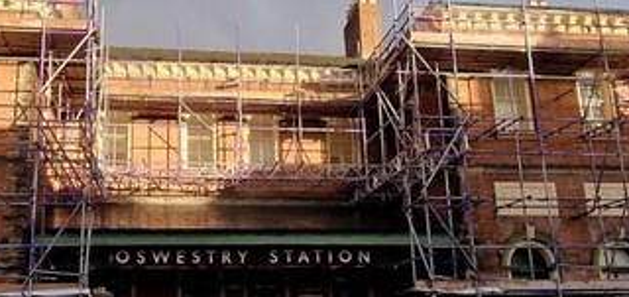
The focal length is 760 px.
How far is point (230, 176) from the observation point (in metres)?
21.1

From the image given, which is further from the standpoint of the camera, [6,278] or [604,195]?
[604,195]

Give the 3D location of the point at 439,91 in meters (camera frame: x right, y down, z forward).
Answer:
(3.25, -1.54, 20.60)

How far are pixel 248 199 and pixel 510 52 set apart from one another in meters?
8.23

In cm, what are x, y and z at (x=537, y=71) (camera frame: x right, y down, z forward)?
(616, -218, 2202)

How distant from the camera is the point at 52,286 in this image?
53.3ft

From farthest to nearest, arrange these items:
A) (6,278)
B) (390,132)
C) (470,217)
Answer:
(390,132)
(470,217)
(6,278)

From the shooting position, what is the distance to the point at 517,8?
22.8 meters

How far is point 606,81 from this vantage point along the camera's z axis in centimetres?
2195

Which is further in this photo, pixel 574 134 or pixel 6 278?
pixel 574 134

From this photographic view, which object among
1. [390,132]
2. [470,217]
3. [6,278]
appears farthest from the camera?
[390,132]

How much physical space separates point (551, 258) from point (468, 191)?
110 inches

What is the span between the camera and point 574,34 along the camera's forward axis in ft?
71.5

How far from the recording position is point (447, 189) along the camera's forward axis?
63.8 feet

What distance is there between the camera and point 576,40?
21.5m

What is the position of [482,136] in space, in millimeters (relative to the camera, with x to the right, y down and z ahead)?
(4194, -322, 19886)

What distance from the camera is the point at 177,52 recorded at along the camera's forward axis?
75.1 ft

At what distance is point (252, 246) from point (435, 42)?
7.29m

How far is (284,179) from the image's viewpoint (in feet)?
70.1

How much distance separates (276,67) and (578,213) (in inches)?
367

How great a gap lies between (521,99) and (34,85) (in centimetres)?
1342

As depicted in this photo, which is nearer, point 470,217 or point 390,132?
point 470,217

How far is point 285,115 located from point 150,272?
639cm
